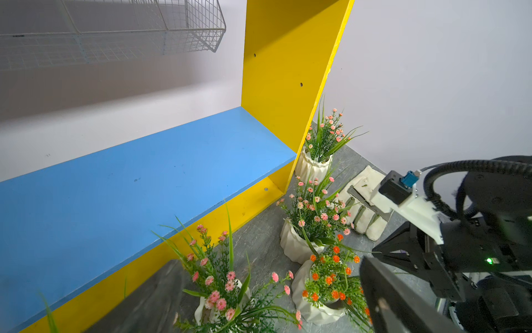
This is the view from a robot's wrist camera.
(1) Relative to my fingertips, how far to the side is the blue board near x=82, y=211 in centimeters?
Solution: left 25.1 cm
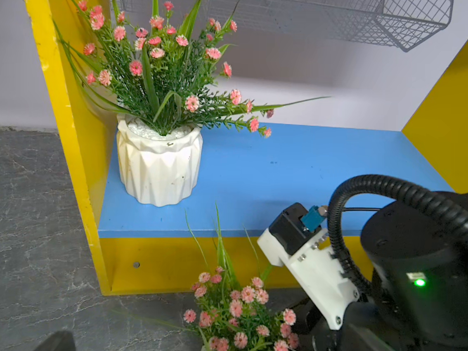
(2) Relative to my fingertips, how far to the side is the pink plant near x=190, y=102 in centimeters?
Solution: left 0.9 cm
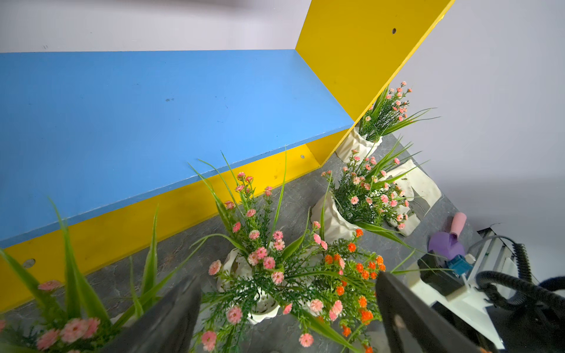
(3) Relative to my fingertips, how far to the side is the pink plant near x=234, y=314 in centimeters?
Solution: left 3.9 cm
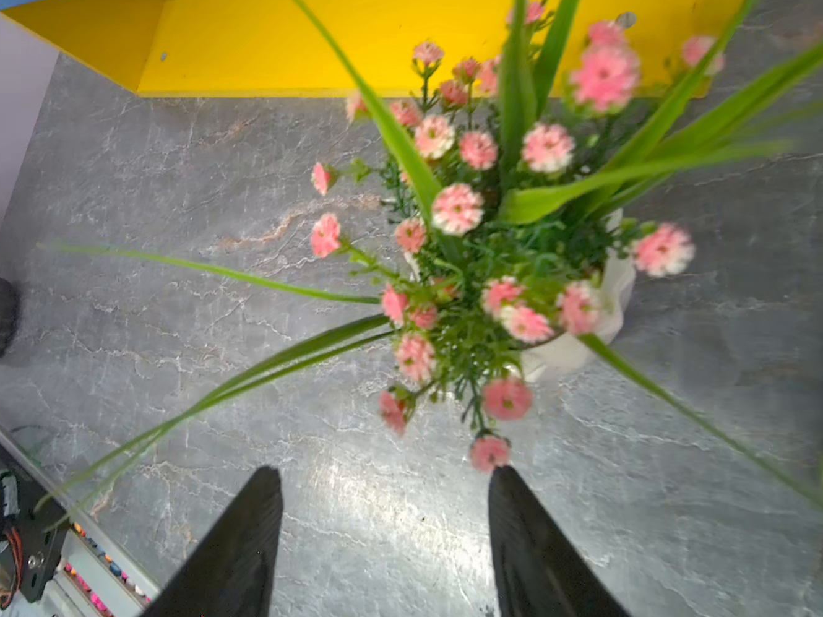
(4) Relative to my fingertips, how far to the side is the pink plant near x=458, y=203 in centimeters?
Solution: right 1.7 cm
